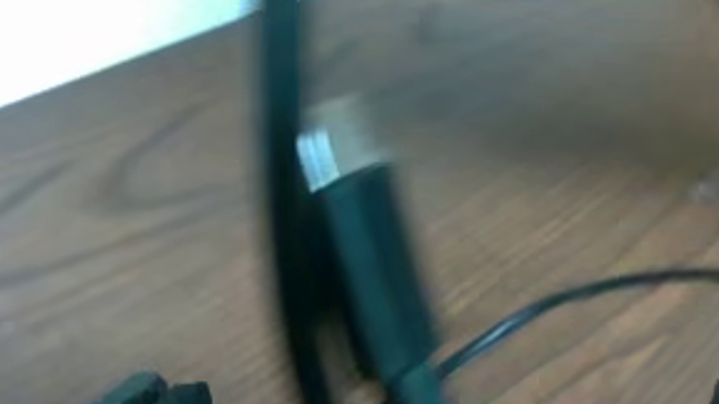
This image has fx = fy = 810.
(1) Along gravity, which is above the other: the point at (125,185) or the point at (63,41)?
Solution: point at (63,41)
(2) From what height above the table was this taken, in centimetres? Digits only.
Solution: 31.3
